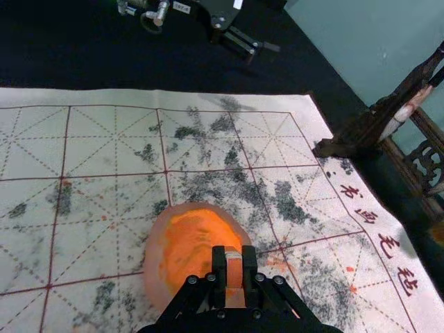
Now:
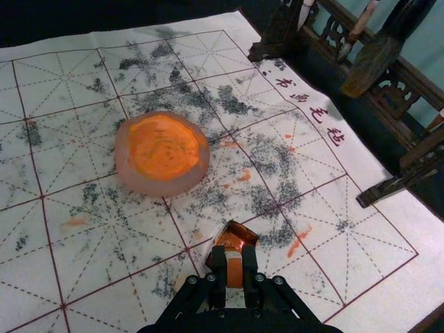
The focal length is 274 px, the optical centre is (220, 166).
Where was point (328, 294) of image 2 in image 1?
out of view
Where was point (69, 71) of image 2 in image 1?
[122, 130]
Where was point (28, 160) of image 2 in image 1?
[48, 233]
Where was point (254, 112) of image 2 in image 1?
[312, 223]
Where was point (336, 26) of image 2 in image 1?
[431, 153]
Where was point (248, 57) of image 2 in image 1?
[312, 150]
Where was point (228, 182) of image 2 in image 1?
hidden
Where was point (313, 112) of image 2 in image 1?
[382, 240]
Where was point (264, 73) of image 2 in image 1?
[328, 175]
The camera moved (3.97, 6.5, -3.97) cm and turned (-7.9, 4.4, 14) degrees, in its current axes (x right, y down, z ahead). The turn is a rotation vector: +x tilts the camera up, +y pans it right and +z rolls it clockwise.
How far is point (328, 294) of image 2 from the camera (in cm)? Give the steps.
Same point in image 1: out of view, so can't triangulate
Depth ≈ 22.8 cm
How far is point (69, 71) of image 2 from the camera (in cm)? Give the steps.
Same point in image 1: (122, 130)
Lens distortion: small
Without the rotation = (122, 130) rotated by (7.9, -4.4, -14) degrees = (84, 118)
Disparity in y = 118 - 71 = 47 px
Pixels from centre = 118 - 166 = -48 px
Depth = (focal length * move down - pixels from centre * move ahead) / disparity = (274 * 6.5 - (-48) * (-3.97)) / 47 = (1781 - 190.56) / 47 = 1590.44 / 47 = 33.8 cm
